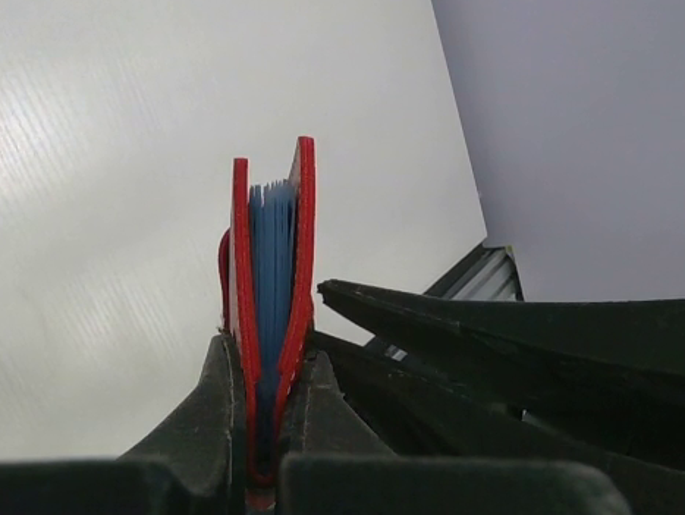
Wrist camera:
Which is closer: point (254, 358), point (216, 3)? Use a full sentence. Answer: Of the two, point (254, 358) and point (216, 3), the one nearest the camera is point (254, 358).
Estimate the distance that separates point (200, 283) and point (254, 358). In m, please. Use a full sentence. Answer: The direct distance between point (200, 283) and point (254, 358) works out to 0.315 m.
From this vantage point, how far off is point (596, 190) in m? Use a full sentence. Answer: The photo places point (596, 190) at a depth of 0.687 m.
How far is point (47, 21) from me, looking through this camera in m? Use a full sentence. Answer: The estimated depth of point (47, 21) from the camera is 0.341 m.
